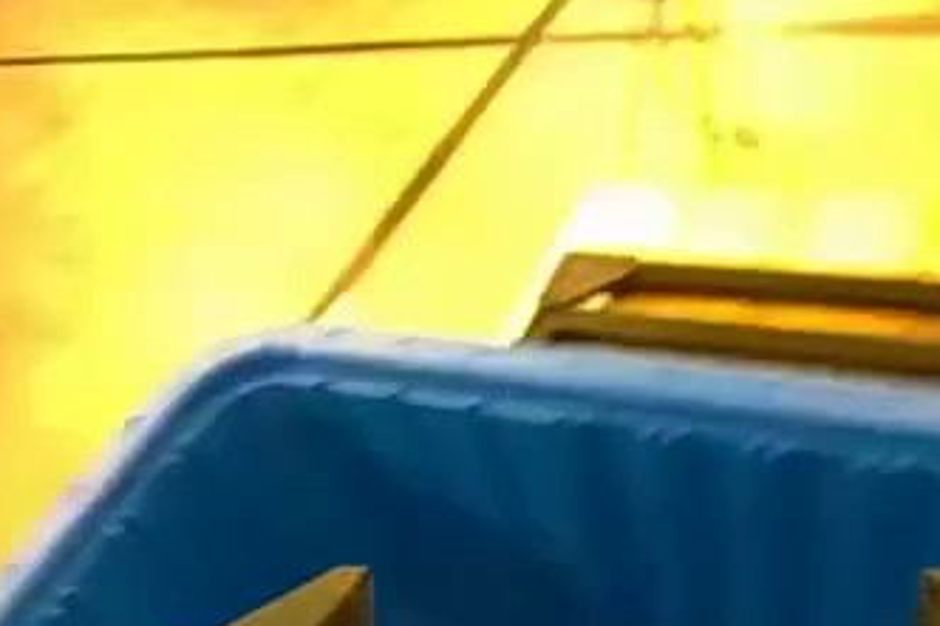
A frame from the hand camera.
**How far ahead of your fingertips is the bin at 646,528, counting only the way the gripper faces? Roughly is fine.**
The gripper's remaining advance to be level with the bin is 20 cm.

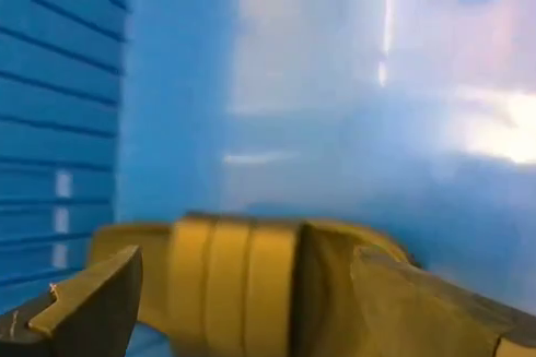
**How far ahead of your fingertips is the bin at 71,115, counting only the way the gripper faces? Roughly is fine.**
The gripper's remaining advance to be level with the bin is 21 cm.

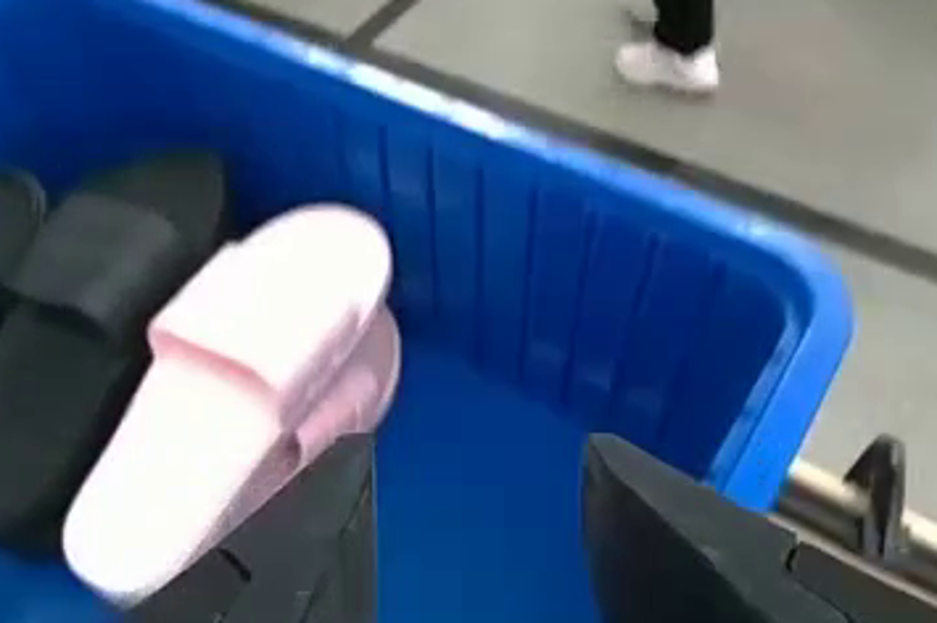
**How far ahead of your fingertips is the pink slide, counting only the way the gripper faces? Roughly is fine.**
The gripper's remaining advance to be level with the pink slide is 32 cm.

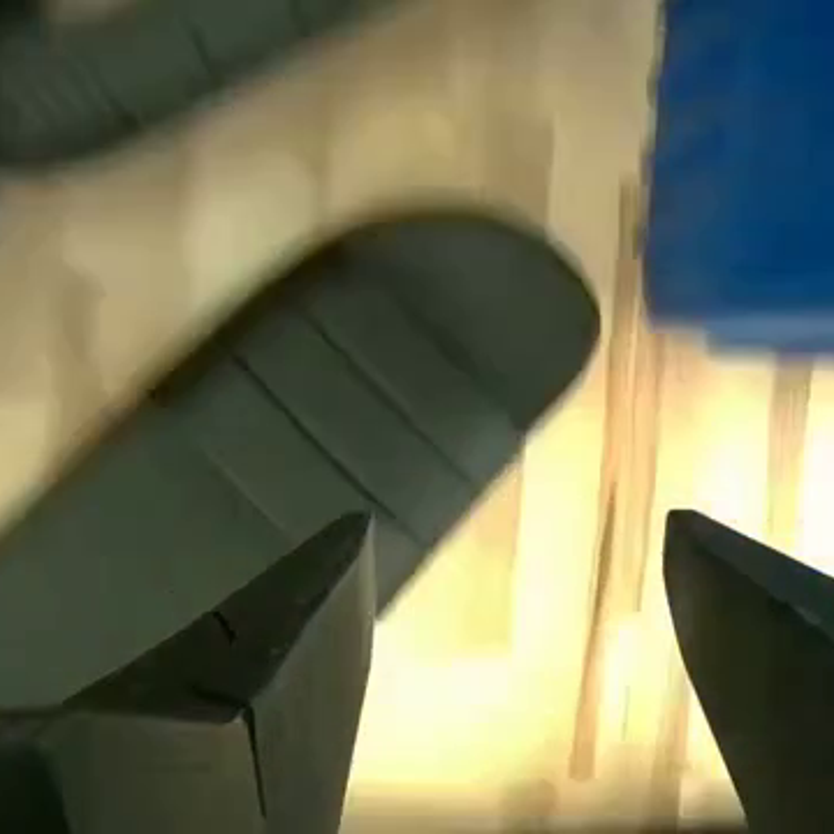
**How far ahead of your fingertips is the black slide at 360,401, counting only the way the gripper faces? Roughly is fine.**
The gripper's remaining advance to be level with the black slide at 360,401 is 12 cm.

